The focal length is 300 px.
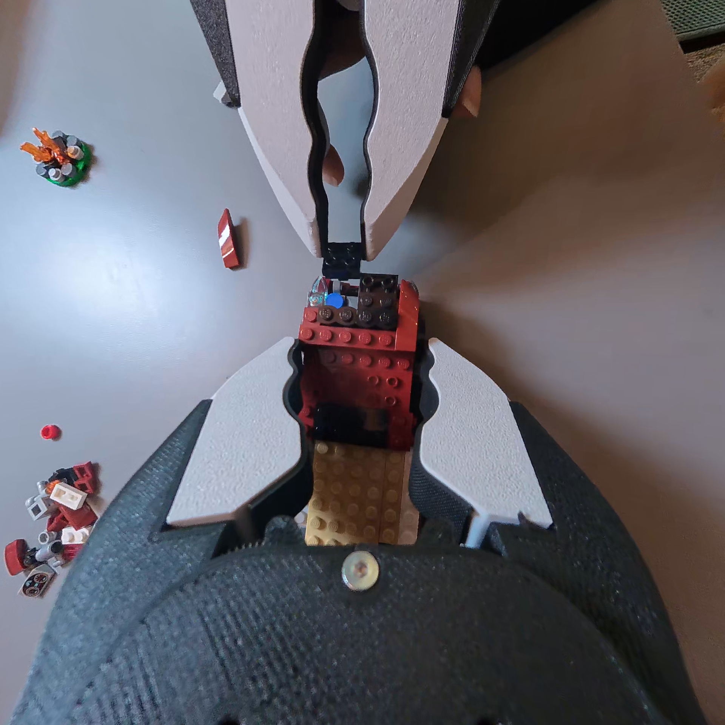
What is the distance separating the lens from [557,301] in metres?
0.148

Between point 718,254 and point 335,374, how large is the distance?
0.605 feet

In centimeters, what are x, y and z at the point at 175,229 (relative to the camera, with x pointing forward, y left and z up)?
(17.9, 11.1, 7.9)

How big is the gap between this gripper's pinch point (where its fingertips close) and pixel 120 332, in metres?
0.145

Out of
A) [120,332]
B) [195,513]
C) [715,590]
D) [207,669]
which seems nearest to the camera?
[207,669]

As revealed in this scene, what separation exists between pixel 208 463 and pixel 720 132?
10.13 inches

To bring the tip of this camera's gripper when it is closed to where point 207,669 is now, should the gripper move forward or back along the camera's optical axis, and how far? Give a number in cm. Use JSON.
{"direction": "back", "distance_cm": 10.4}

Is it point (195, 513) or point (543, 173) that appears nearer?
point (195, 513)

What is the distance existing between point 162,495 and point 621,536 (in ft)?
0.305

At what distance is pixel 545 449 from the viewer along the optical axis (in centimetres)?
7.6

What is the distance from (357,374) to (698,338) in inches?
6.13

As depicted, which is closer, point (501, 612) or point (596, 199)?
point (501, 612)

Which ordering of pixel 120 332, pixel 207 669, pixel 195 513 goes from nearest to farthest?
pixel 207 669
pixel 195 513
pixel 120 332

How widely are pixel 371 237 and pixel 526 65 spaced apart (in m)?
0.140

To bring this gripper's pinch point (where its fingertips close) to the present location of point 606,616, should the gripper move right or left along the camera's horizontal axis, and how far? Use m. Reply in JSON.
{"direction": "right", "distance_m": 0.039}

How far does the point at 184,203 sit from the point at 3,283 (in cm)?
12.8

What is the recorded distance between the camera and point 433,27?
3.42 inches

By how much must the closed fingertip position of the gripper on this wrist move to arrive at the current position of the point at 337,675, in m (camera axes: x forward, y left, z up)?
(-0.105, 0.003, -0.050)

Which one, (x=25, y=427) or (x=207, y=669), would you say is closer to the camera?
(x=207, y=669)

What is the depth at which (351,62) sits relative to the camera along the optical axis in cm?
13.7

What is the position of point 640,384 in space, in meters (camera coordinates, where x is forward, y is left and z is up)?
(0.140, -0.128, -0.010)

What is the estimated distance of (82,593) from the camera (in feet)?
0.164

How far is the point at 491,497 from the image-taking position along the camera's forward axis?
0.065 meters

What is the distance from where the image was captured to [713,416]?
134 millimetres

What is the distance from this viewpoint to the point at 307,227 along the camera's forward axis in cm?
12.2

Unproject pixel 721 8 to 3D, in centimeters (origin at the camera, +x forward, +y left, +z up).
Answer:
(22.6, -26.6, 26.2)

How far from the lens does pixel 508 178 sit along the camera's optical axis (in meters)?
0.157
